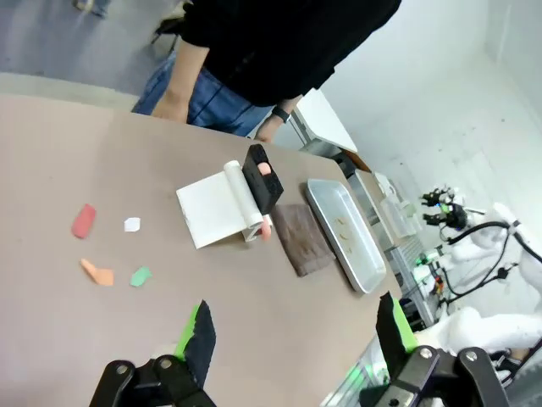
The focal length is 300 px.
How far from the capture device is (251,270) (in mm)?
527

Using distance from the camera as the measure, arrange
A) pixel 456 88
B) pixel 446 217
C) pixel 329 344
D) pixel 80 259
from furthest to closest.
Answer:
pixel 456 88
pixel 446 217
pixel 329 344
pixel 80 259

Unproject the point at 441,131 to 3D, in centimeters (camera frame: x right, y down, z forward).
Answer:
(196.6, -105.6, 320.5)

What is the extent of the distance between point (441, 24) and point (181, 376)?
3.224 metres

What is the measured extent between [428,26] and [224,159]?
2.736 m

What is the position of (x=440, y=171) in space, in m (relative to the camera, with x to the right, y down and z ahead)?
(1.946, -0.577, 3.265)

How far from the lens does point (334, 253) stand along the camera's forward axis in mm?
796

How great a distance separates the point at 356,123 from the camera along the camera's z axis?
367.8 cm

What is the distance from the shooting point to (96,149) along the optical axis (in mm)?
390

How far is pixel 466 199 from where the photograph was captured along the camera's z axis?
10.179 ft

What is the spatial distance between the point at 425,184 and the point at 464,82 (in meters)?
1.368

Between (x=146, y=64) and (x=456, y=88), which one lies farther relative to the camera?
(x=456, y=88)

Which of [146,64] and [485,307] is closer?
[146,64]

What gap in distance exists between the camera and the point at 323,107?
5.345 feet

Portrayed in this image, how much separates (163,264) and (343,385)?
0.681 meters

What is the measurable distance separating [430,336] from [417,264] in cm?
145.5

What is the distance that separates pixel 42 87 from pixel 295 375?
1.717 meters

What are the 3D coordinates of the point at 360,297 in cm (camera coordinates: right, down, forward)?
(22.9, 21.1, 80.4)

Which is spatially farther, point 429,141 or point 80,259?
point 429,141

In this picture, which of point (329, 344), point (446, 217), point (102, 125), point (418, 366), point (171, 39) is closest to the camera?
point (418, 366)

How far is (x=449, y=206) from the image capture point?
0.994 m

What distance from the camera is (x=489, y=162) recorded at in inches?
113.27

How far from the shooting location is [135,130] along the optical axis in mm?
467
